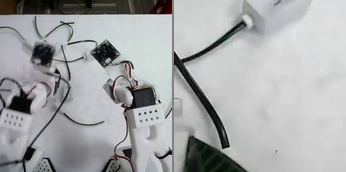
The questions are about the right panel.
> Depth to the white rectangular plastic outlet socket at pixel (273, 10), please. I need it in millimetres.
270 millimetres
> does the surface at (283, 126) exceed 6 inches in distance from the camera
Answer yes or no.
yes
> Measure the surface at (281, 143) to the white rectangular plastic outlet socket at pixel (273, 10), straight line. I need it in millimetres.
88 millimetres
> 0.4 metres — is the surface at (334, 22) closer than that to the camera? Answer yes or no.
yes
